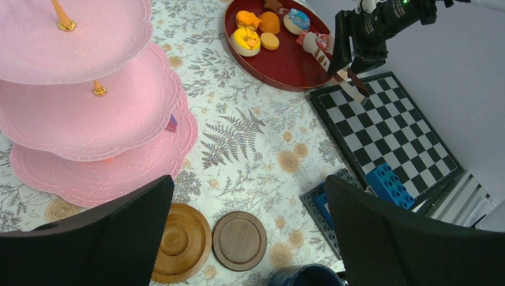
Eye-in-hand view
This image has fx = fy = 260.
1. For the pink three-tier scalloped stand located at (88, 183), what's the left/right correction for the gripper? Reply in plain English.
The lateral offset of the pink three-tier scalloped stand located at (88, 183) from the gripper fingertips is 23.5 centimeters left.
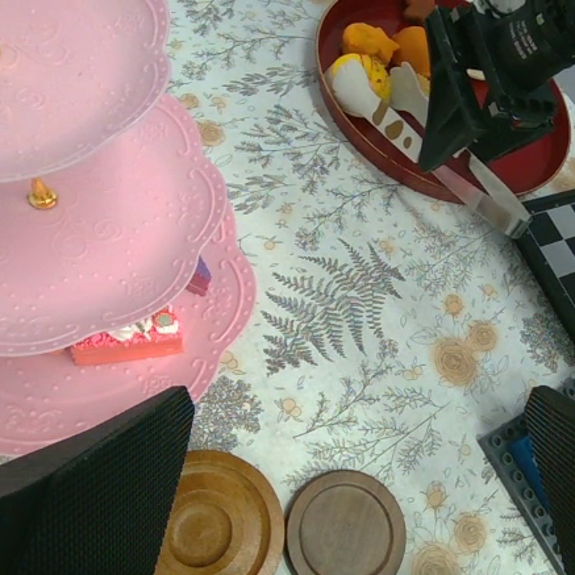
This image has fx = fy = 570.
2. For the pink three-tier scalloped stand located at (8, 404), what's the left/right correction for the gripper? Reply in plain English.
The lateral offset of the pink three-tier scalloped stand located at (8, 404) from the gripper fingertips is 22.9 centimeters left.
